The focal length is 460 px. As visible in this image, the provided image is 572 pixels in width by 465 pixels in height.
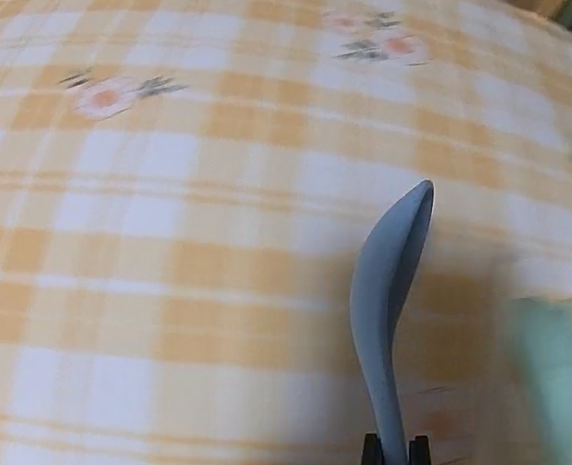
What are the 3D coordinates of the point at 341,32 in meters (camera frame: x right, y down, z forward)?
(0.028, -0.126, 0.272)

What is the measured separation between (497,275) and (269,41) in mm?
180

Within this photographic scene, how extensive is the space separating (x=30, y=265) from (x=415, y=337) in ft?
0.523

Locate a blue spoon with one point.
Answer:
(390, 311)

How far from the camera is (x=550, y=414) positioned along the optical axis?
6.41 inches

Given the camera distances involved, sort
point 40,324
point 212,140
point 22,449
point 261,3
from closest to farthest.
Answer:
point 22,449
point 40,324
point 212,140
point 261,3

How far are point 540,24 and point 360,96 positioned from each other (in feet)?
0.795

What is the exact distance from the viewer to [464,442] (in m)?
0.154

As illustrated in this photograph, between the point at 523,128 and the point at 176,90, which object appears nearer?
the point at 176,90

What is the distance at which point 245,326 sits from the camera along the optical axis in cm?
16.8

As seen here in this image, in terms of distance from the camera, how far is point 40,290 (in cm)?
16.4

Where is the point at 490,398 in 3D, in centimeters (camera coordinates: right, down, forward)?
(8.2, 6.6, 16.4)

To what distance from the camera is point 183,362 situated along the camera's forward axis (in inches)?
6.22

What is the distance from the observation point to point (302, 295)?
0.177 meters

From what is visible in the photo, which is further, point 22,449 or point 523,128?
point 523,128

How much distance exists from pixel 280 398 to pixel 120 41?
21.4 centimetres

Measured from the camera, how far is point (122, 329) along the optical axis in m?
0.161

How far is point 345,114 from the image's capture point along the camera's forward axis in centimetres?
23.2
